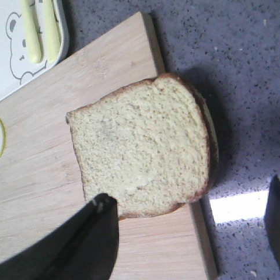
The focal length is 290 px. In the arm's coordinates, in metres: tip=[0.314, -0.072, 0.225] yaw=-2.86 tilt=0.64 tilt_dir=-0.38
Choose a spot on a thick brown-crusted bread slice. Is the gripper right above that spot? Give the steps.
Thick brown-crusted bread slice: at (145, 146)
Where the gripper would land: (270, 176)
Error right in the picture ≈ -0.091 m
Error up in the picture ≈ 0.025 m
Picture right, in the arm's axes = (cos(yaw), sin(yaw)) = (cos(-2.86), sin(-2.86)) = (-0.961, -0.278)
Picture up, in the arm's axes = (-sin(yaw), cos(yaw)) = (0.278, -0.961)
Move = error right · picture right + error up · picture up = -0.091 · (-0.961, -0.278) + 0.025 · (0.278, -0.961) = (0.094, 0.001) m
Target = tip + move = (0.314, -0.072) + (0.094, 0.001) = (0.408, -0.071) m
Distance to move = √(0.094² + 0.001²) = 0.094 m
Lined up (within 0.02 m)? 0.094 ≥ 0.02, so no
